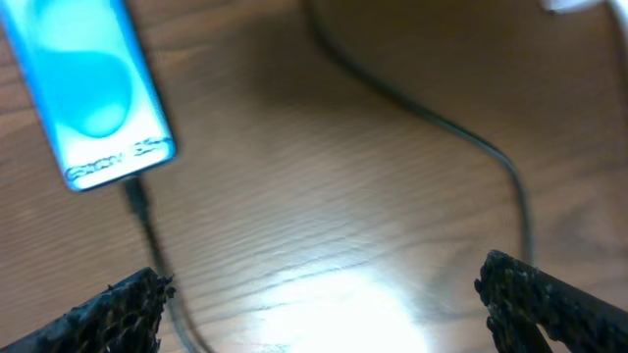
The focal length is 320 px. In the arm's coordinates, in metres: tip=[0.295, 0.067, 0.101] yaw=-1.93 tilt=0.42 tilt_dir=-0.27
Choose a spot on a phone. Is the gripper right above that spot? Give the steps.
Phone: at (73, 38)
Going straight down, the gripper lands at: (317, 226)
Gap right in the image ≈ -0.152 m
Gap up in the image ≈ 0.117 m
Image right, in the arm's axes = (cos(yaw), sin(yaw)) = (cos(-1.93), sin(-1.93)) = (-0.352, -0.936)
Image up, in the arm's axes = (-sin(yaw), cos(yaw)) = (0.936, -0.352)
Move = gap right · image right + gap up · image up = -0.152 · (-0.352, -0.936) + 0.117 · (0.936, -0.352) = (0.163, 0.101) m
New position = tip + move = (0.295, 0.067) + (0.163, 0.101) = (0.458, 0.168) m
Distance to move = √(0.163² + 0.101²) = 0.192 m
Lined up (within 0.02 m)? 0.192 ≥ 0.02, so no
